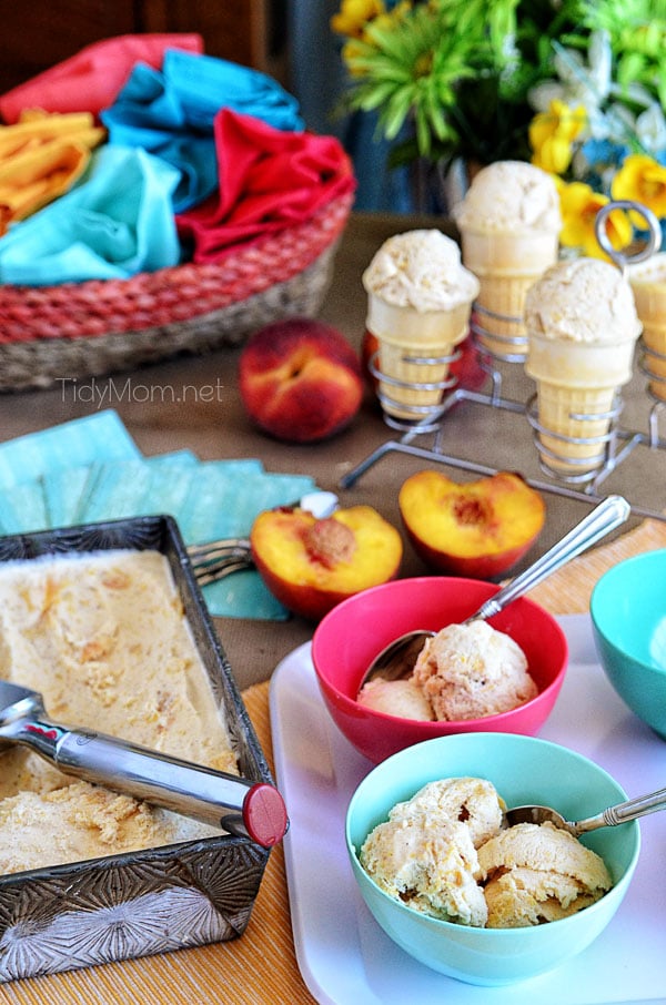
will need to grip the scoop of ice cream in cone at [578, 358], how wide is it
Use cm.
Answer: My estimate is 5.2 cm.
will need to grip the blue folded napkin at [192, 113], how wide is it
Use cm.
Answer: My estimate is 12.6 cm.
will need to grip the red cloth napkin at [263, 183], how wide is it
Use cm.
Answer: My estimate is 11.7 cm.
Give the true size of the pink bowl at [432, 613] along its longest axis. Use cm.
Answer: It's 11.4 cm long.
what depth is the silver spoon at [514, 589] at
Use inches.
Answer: 29.1 in.
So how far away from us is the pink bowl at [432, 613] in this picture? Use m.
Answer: Somewhere near 0.769 m.
